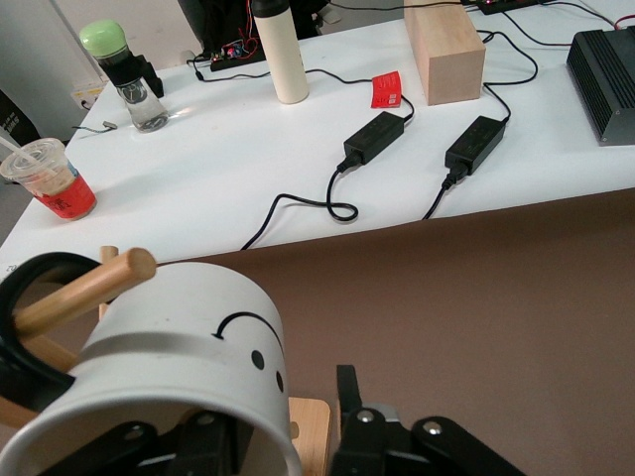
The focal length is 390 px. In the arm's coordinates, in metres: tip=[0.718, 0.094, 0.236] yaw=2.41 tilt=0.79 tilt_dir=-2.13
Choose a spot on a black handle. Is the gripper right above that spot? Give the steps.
Black handle: pixel (32, 384)
Spot straight below the gripper: (296, 387)
Gap right in the picture ≈ -0.061 m
Gap up in the picture ≈ -0.017 m
Picture right, in the arm's axes = (cos(yaw), sin(yaw)) = (cos(2.41), sin(2.41)) = (-0.744, 0.668)
Picture up, in the arm's axes = (-sin(yaw), cos(yaw)) = (-0.668, -0.744)
Move = gap right · picture right + gap up · picture up = -0.061 · (-0.744, 0.668) + (-0.017) · (-0.668, -0.744) = (0.057, -0.028) m
New position = tip + move = (0.718, 0.094) + (0.057, -0.028) = (0.775, 0.066) m
Distance to move = √(0.057² + (-0.028)²) = 0.064 m
Lined up (within 0.02 m)? 0.064 ≥ 0.02, so no
